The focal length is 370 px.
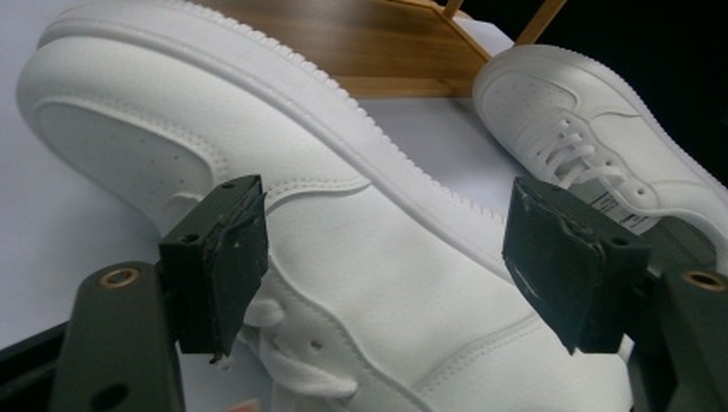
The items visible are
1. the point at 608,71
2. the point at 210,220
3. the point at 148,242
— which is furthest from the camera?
the point at 608,71

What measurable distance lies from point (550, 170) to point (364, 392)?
0.283m

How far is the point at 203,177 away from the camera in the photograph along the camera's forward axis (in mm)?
107

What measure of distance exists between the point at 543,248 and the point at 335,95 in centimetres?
8.8

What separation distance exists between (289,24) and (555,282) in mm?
365

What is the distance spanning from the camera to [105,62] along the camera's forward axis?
0.113 m

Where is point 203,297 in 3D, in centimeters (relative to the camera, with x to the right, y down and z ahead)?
(-3.0, 1.7, 6.9)

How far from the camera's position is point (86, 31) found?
0.376 feet

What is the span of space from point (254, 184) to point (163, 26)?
67mm

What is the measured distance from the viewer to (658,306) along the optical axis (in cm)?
6.3

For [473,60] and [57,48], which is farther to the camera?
[473,60]

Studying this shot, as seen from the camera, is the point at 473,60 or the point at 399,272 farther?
the point at 473,60

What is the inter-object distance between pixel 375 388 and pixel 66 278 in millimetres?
142

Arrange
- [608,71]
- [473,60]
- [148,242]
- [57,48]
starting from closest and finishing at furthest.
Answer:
[57,48] < [148,242] < [608,71] < [473,60]

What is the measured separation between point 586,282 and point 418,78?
0.369 metres

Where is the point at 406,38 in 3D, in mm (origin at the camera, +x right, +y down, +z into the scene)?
(55, -208, 463)

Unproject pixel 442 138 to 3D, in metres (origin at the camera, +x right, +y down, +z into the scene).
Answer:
(0.076, -0.064, 0.355)

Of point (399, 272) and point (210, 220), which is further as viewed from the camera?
point (399, 272)

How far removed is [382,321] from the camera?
0.390 ft

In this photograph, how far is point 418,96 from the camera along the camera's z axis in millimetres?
387

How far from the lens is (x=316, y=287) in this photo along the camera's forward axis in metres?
0.108

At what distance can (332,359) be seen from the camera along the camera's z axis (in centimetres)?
11.7

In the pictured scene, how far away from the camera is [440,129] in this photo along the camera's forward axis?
363 mm
